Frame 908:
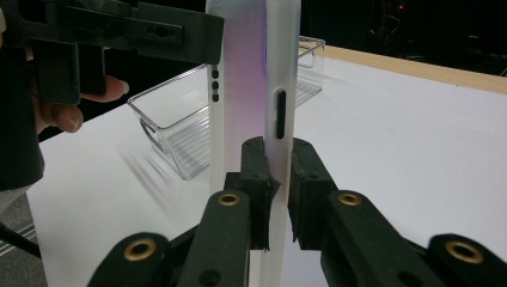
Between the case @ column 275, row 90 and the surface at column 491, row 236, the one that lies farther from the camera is the surface at column 491, row 236.
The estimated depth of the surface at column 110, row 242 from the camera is 243 mm.
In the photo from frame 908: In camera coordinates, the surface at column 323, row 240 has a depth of 76 mm.
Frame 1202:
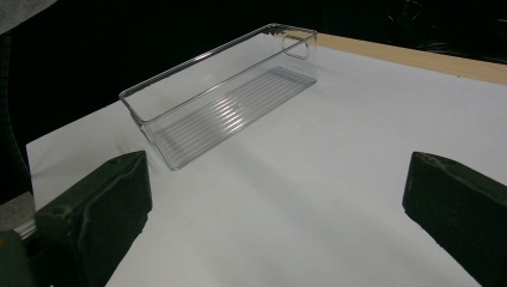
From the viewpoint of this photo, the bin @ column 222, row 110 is 377 mm away.
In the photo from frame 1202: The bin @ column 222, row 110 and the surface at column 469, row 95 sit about 309 mm from each other.
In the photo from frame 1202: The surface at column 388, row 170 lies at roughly 246 mm from the camera.
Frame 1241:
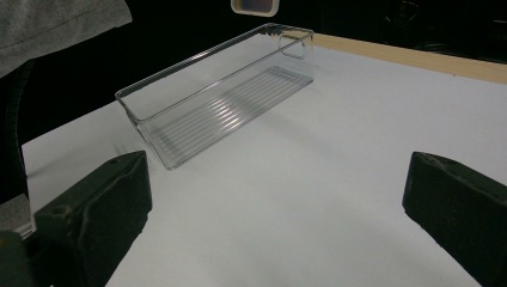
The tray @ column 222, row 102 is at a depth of 391 mm.
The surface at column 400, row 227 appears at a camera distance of 200 mm.
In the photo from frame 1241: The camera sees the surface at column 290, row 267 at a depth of 193 mm.
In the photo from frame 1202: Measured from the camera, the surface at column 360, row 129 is 295 mm away.
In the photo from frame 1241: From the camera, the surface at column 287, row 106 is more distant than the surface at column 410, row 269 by 177 mm.
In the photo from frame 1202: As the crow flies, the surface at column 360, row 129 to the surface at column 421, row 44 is 1798 mm.
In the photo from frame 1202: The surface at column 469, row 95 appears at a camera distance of 304 mm.
